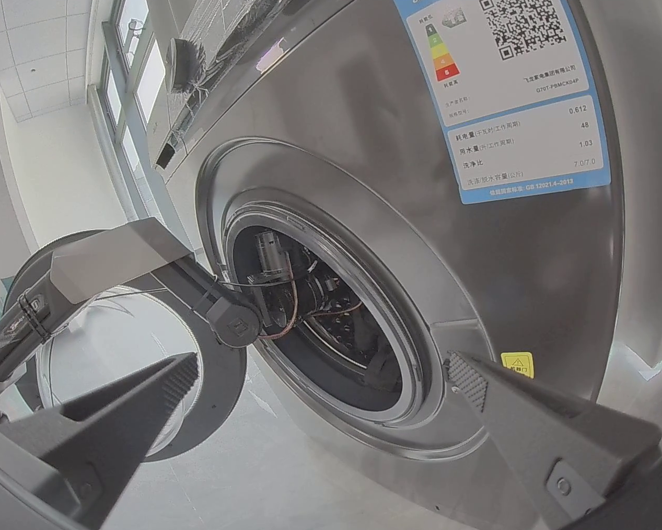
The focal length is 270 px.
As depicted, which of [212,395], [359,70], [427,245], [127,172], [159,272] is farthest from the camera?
[127,172]

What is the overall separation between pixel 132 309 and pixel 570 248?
1.649 ft

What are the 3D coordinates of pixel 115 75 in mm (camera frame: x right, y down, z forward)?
(-2113, -1751, 1751)

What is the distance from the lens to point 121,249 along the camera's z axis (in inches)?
9.45

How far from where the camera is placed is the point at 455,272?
0.147 m

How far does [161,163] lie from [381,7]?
441 mm

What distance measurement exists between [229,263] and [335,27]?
34.8 centimetres

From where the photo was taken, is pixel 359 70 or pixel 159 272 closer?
pixel 359 70

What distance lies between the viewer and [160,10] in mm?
716

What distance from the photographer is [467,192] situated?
117 mm

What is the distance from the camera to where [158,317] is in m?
0.391

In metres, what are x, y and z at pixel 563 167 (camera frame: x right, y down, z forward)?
(0.093, -0.035, 0.083)

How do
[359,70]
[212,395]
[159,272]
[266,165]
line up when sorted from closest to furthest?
[359,70] < [266,165] < [159,272] < [212,395]

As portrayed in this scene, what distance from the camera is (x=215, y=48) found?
0.524 feet

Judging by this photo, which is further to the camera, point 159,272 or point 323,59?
point 159,272

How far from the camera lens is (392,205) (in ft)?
0.497

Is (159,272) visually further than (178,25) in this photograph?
No

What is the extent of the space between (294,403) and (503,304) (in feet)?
1.806

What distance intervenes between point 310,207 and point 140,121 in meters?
2.883

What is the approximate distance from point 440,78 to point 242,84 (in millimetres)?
151

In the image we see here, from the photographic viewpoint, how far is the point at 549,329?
4.79 inches

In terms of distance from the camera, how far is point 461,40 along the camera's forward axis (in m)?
0.080

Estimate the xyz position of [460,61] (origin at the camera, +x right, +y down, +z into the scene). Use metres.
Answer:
(0.055, -0.081, 0.085)
